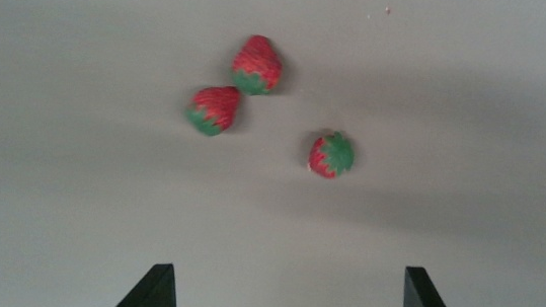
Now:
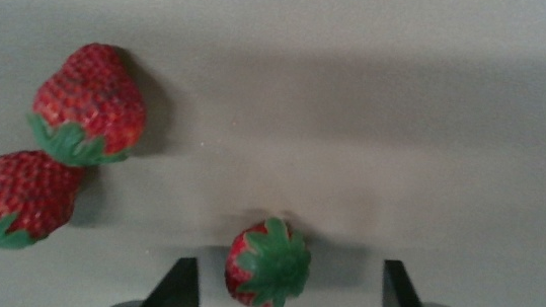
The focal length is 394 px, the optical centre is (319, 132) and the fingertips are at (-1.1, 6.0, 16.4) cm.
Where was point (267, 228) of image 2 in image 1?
[334, 135]
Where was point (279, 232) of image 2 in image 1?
[340, 138]
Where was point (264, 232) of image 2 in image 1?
[333, 137]
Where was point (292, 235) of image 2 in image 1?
[346, 140]
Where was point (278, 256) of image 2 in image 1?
[341, 148]
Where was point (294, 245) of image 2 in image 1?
[347, 145]
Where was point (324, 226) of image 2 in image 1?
[361, 141]
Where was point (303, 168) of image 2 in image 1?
[353, 107]
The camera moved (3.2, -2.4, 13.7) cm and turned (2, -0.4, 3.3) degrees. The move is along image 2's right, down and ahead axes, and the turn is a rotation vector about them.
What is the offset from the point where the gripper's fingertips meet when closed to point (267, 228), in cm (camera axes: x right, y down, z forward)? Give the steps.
Same point in image 1: (334, 135)
Lens distortion: small
With the camera's turn undone = (334, 135) rotated by (-2, 0.4, -3.3) degrees = (337, 148)
Shift in y = 148 - 228 = -80 px
Pixels from centre = 148 - 132 = 16 px
Depth = (focal length * move down - pixels from centre * move ahead) / shift = (394 * (-2.4) - 16 * 13.7) / (-80) = (-945.6 - 219.2) / (-80) = -1164.8 / (-80) = 14.6 cm
Right of the camera = (x - centre x) * depth / focal length = (267 - 319) * 14.6 / 394 = -1.9 cm
Down from the camera = (y - centre y) * depth / focal length = (228 - 132) * 14.6 / 394 = 3.6 cm
From the fingertips = (right, down, depth) - fingertips = (-1.9, 3.6, 14.6) - (-1.1, 6.0, 16.4) = (-0.8, -2.4, -1.8) cm
Would the fingertips close on that exact spot? no
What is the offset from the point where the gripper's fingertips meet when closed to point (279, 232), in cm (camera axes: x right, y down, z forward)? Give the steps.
Same point in image 1: (340, 138)
Lens distortion: small
With the camera's turn undone = (340, 138) rotated by (-2, 0.4, -3.3) degrees = (343, 150)
Shift in y = 150 - 232 = -82 px
Pixels from centre = 150 - 132 = 18 px
Depth = (focal length * move down - pixels from centre * move ahead) / shift = (394 * (-2.4) - 18 * 13.7) / (-82) = (-945.6 - 246.6) / (-82) = -1192.2 / (-82) = 14.5 cm
Right of the camera = (x - centre x) * depth / focal length = (279 - 319) * 14.5 / 394 = -1.5 cm
Down from the camera = (y - centre y) * depth / focal length = (232 - 132) * 14.5 / 394 = 3.7 cm
From the fingertips = (right, down, depth) - fingertips = (-1.5, 3.7, 14.5) - (-1.1, 6.0, 16.4) = (-0.4, -2.3, -1.9) cm
Would the fingertips close on that exact spot? no
